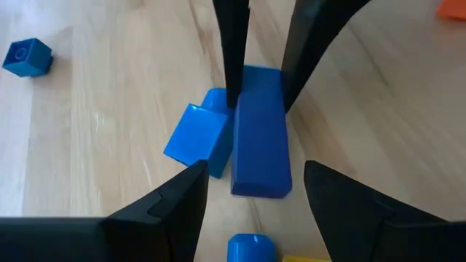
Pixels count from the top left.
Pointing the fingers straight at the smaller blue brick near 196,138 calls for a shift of 34 mm left and 1 mm up.
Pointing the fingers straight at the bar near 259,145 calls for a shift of 1 mm right and 13 mm up.
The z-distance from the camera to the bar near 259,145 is 108 mm.
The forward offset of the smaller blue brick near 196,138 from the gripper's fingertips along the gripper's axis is 43 mm.
